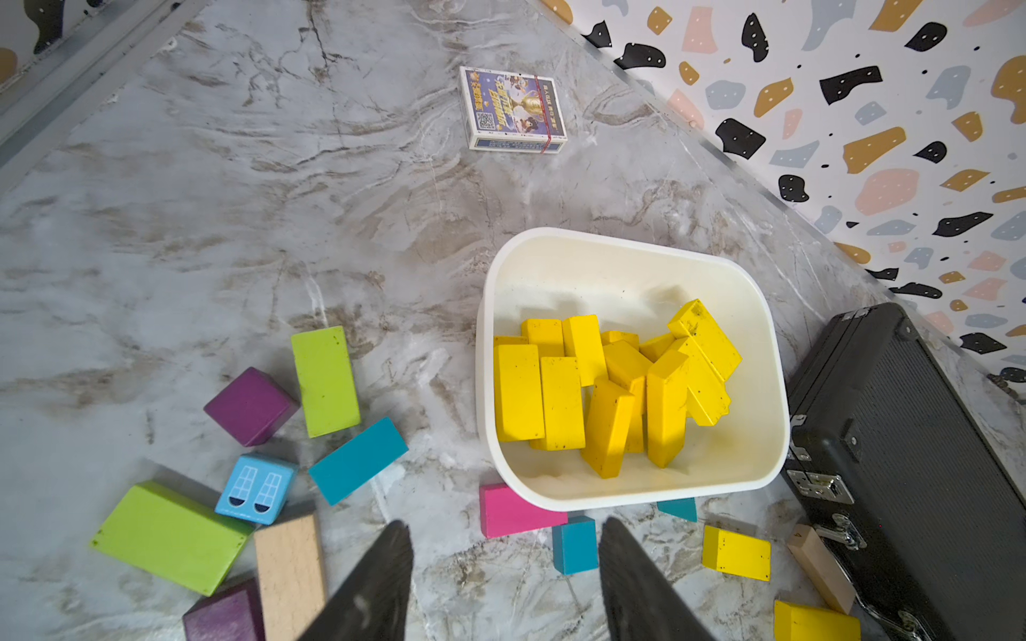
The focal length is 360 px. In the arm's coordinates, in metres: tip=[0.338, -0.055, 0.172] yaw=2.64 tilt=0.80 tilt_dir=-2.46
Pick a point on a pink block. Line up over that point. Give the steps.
Pink block: at (511, 515)
Where the gripper would land: (421, 475)
Error right in the image ≈ 0.059 m
Error up in the image ≈ -0.025 m
Image right, in the arm's axes = (cos(yaw), sin(yaw)) = (cos(2.64), sin(2.64)) = (-0.877, 0.481)
Image up, in the arm's axes = (-sin(yaw), cos(yaw)) = (-0.481, -0.877)
Move = error right * image right + error up * image up = 0.059 * (-0.877, 0.481) + (-0.025) * (-0.481, -0.877) = (-0.040, 0.050) m
Target = tip + move = (0.338, -0.055) + (-0.040, 0.050) = (0.298, -0.005) m
Length of the move = sqrt((-0.040)^2 + 0.050^2) = 0.064 m
Lined up before moving (within 0.02 m)? 0.064 >= 0.02, so no
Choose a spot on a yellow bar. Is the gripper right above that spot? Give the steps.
Yellow bar: at (561, 377)
Where the gripper would land: (421, 475)
Error right in the image ≈ 0.086 m
Error up in the image ≈ 0.059 m
Image right, in the arm's axes = (cos(yaw), sin(yaw)) = (cos(2.64), sin(2.64)) = (-0.877, 0.481)
Image up, in the arm's axes = (-sin(yaw), cos(yaw)) = (-0.481, -0.877)
Move = error right * image right + error up * image up = 0.086 * (-0.877, 0.481) + 0.059 * (-0.481, -0.877) = (-0.104, -0.010) m
Target = tip + move = (0.338, -0.055) + (-0.104, -0.010) = (0.234, -0.065) m
Length of the move = sqrt((-0.104)^2 + (-0.010)^2) = 0.104 m
Lined up (within 0.02 m)? 0.104 >= 0.02, so no
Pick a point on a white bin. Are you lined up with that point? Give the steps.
White bin: at (557, 272)
Where the gripper would land: (421, 475)
Error right in the image ≈ 0.092 m
Error up in the image ≈ 0.136 m
Image right, in the arm's axes = (cos(yaw), sin(yaw)) = (cos(2.64), sin(2.64)) = (-0.877, 0.481)
Image up, in the arm's axes = (-sin(yaw), cos(yaw)) = (-0.481, -0.877)
Move = error right * image right + error up * image up = 0.092 * (-0.877, 0.481) + 0.136 * (-0.481, -0.877) = (-0.146, -0.075) m
Target = tip + move = (0.338, -0.055) + (-0.146, -0.075) = (0.192, -0.130) m
Length of the move = sqrt((-0.146)^2 + (-0.075)^2) = 0.164 m
Lined up (within 0.02 m)? 0.164 >= 0.02, so no
